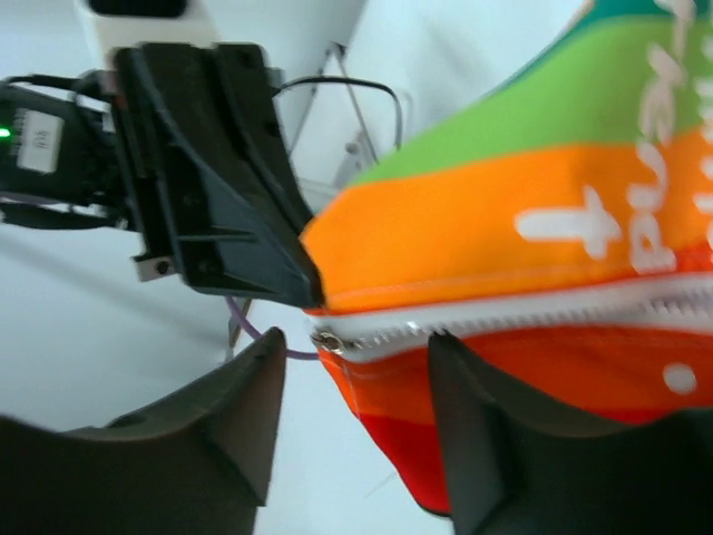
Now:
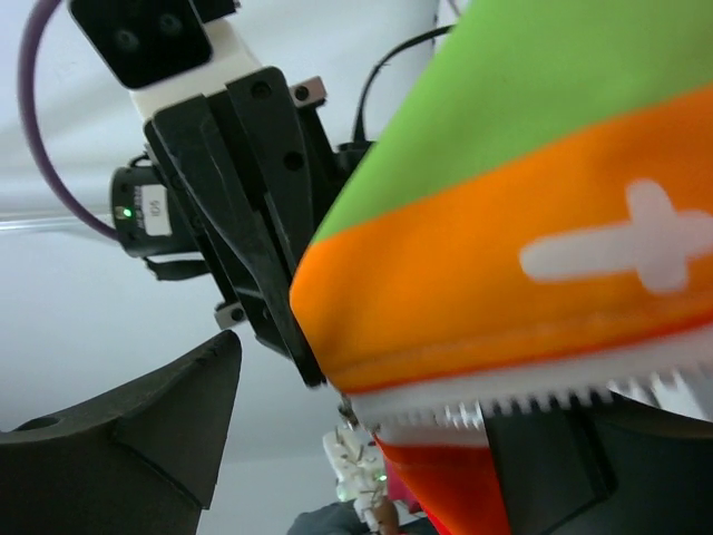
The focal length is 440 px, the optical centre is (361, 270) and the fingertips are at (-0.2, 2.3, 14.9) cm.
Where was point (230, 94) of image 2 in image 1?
[220, 53]
